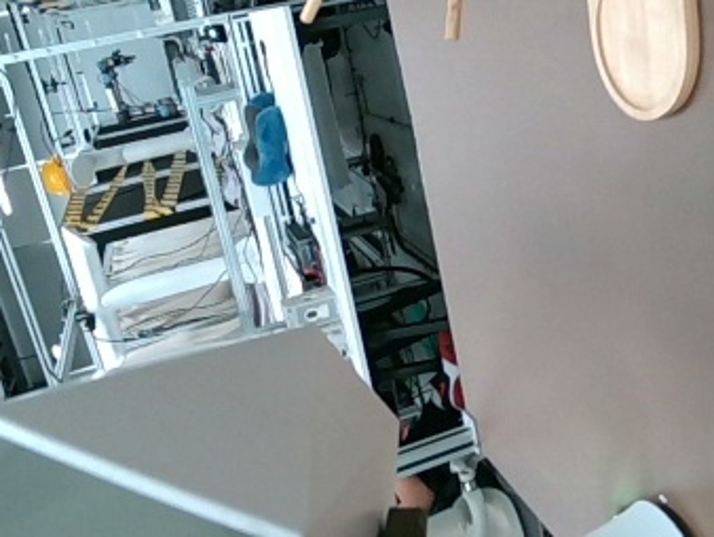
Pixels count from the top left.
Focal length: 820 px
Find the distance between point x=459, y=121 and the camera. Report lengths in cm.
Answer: 114.2cm.
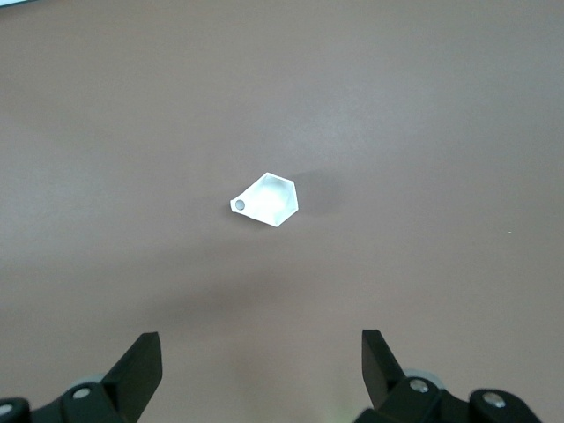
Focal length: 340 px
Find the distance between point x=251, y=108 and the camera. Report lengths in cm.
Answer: 62.0cm.
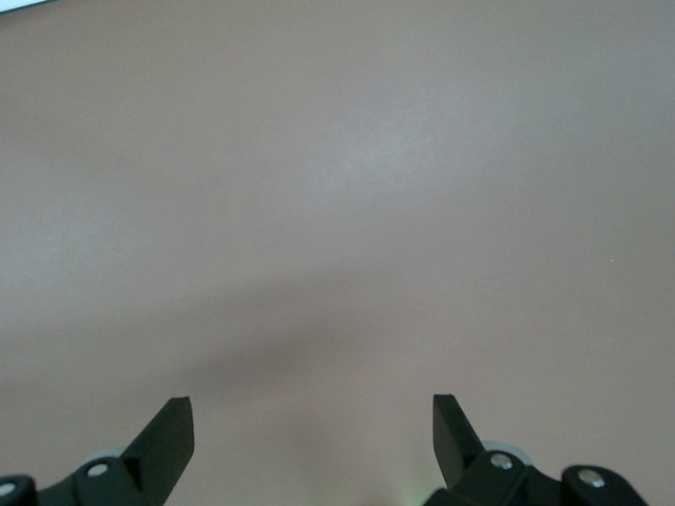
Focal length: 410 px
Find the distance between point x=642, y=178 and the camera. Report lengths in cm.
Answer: 62.5cm.
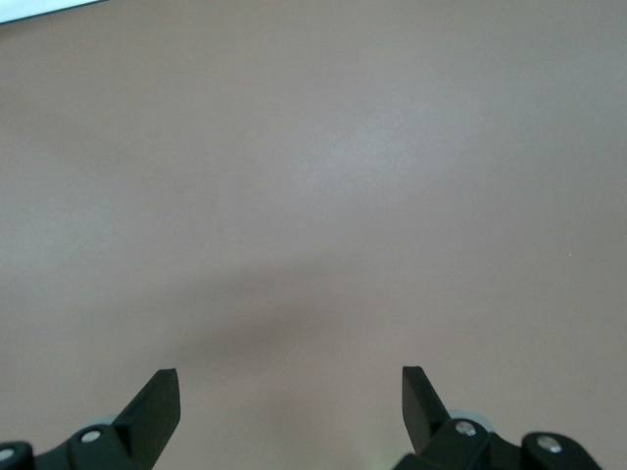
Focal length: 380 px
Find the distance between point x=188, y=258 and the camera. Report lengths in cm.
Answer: 66.0cm.
